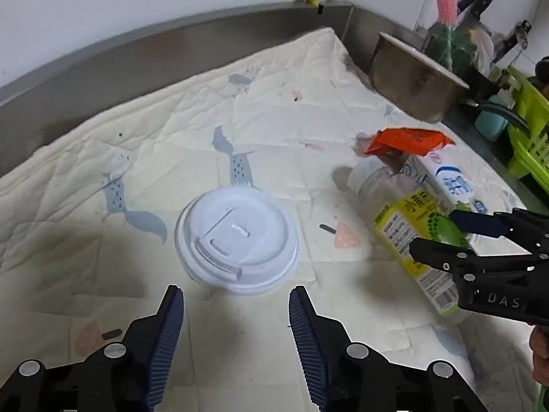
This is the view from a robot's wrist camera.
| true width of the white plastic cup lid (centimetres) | 9.3 |
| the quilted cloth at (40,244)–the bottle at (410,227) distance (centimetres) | 27.8 |
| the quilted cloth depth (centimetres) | 18.2 |
